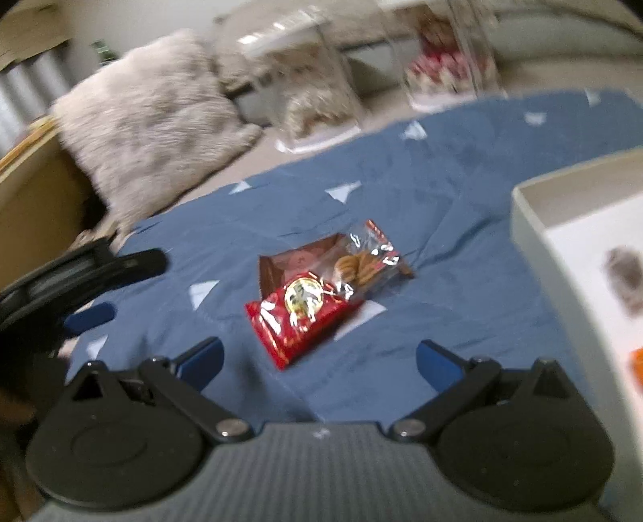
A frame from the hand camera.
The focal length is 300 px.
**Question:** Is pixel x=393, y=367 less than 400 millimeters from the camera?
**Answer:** Yes.

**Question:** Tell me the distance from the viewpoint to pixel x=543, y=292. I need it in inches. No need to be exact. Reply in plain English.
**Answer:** Pixel x=543, y=292 has a depth from the camera of 7 inches.

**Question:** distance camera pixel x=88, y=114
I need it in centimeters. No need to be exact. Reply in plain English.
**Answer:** Relative to the camera, pixel x=88, y=114 sits at a depth of 37 centimeters.

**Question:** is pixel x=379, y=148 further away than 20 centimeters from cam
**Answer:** Yes.

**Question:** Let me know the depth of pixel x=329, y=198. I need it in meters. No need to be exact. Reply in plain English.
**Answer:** The distance from the camera to pixel x=329, y=198 is 0.33 meters.

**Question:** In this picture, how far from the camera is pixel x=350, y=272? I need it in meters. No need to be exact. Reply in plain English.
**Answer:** From the lens, pixel x=350, y=272 is about 0.23 meters away.

